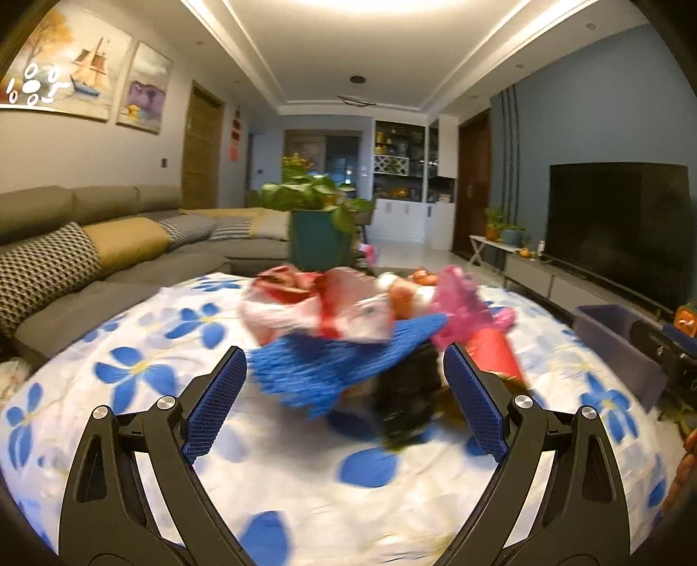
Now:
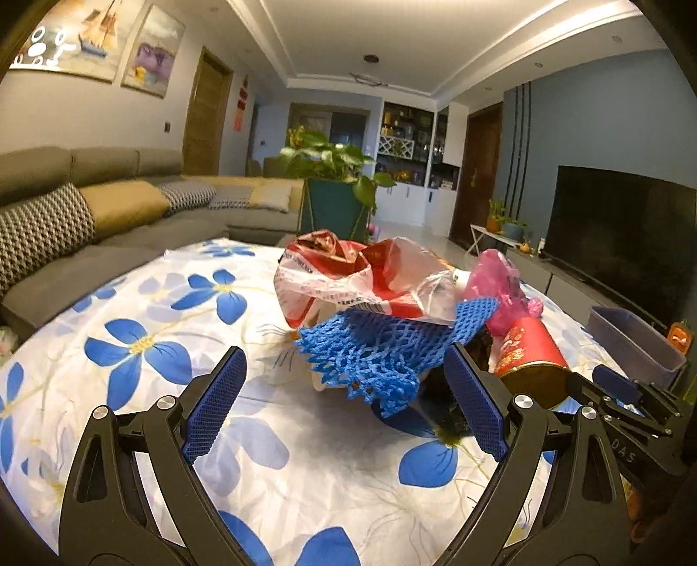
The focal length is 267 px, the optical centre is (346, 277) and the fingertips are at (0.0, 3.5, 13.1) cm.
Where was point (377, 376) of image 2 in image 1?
[307, 387]
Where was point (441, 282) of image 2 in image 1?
[374, 305]
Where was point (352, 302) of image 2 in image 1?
[291, 327]
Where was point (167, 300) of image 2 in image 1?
[161, 331]
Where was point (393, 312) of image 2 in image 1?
[324, 334]
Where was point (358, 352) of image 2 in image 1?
[296, 367]
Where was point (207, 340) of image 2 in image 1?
[191, 363]
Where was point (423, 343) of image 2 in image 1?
[352, 360]
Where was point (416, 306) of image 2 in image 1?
[343, 328]
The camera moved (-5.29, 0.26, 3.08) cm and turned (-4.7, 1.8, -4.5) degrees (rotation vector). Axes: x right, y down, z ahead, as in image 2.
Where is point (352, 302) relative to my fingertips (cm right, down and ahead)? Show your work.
In image 1: (291, 327)
Lens distortion: small
Without the rotation = (291, 327) rotated by (4.7, -1.8, 4.5) degrees = (280, 300)
Parallax in x = 280 − 352 = -72 px
Pixels from centre = 280 − 346 = -66 px
Depth = (focal length × move right − pixels from centre × move ahead) ÷ parallax = (267 × (-5.29) − (-66) × 3.08) ÷ (-72) = (-1412.43 − (-203.28)) ÷ (-72) = -1209.15 ÷ (-72) = 16.8 cm
Right of the camera = (x − centre x) × depth ÷ focal length = (352 − 346) × 16.8 ÷ 267 = 0.4 cm
Down from the camera = (y − centre y) × depth ÷ focal length = (302 − 277) × 16.8 ÷ 267 = 1.6 cm
Offset = (right, down, depth) − fingertips = (0.4, 1.6, 16.8) − (0.0, 3.5, 13.1) = (0.4, -1.9, 3.7) cm
Between the fingers? no
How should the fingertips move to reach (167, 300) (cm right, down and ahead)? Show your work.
In image 1: (161, 331)
Lens distortion: too large to triangulate
Depth ≈ 23.0 cm
Right of the camera ≈ -18.6 cm
Down from the camera ≈ 2.4 cm
Offset = (right, down, depth) − fingertips = (-18.6, 2.4, 23.0) − (0.0, 3.5, 13.1) = (-18.6, -1.1, 9.9) cm
Between the fingers? no
